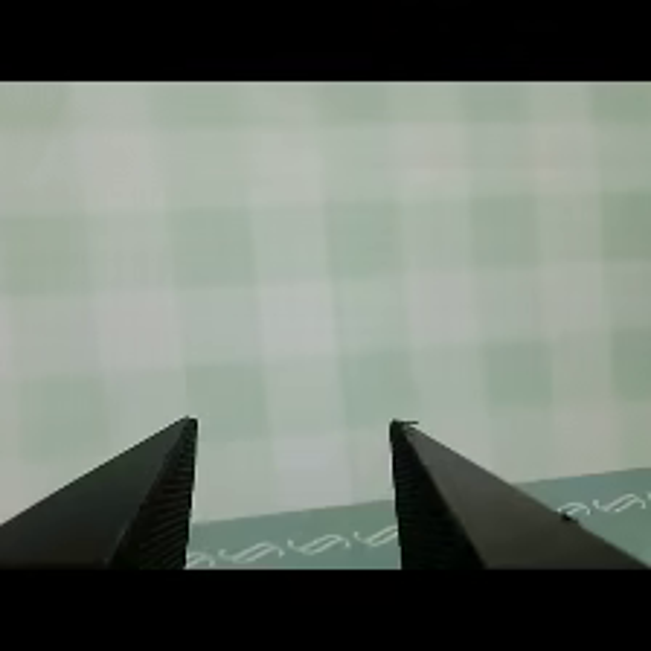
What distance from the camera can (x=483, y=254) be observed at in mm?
374

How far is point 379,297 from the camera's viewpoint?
14.25 inches

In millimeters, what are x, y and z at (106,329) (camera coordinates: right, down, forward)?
(-94, -3, 333)

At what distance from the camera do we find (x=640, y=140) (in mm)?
392

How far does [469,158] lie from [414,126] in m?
0.034

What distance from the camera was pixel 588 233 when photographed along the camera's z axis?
38.7 cm

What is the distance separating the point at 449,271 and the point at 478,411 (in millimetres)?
77

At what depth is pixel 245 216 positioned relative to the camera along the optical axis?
0.347 metres

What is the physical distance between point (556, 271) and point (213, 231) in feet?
0.617

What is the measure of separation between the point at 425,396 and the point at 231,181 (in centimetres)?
15.0

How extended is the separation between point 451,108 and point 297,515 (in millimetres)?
227

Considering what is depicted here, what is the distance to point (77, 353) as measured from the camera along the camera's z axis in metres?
0.330

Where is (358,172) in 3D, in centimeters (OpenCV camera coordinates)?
(2.9, -8.4, 35.9)

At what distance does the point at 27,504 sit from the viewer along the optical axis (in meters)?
0.327

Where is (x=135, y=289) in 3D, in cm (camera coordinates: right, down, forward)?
(-8.1, -2.3, 33.6)

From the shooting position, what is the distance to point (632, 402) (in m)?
0.395

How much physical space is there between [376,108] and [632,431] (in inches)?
9.03

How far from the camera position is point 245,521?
35.0 cm
